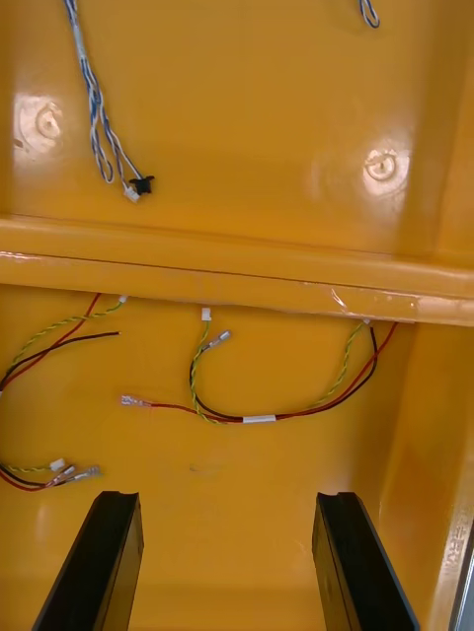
1. distance from camera to the surface at (33, 360)?
25.7 centimeters
2. Is it more than 10 centimeters from the camera to the surface at (442, 327)?
Yes
3. Tell me the distance between the camera and the surface at (332, 343).
27.1 centimeters
4. From the surface at (53, 62), how far is the surface at (332, 343)?
24.7 centimeters
5. Given the surface at (349, 393) and the surface at (53, 62), return the one closer to the camera.
The surface at (53, 62)
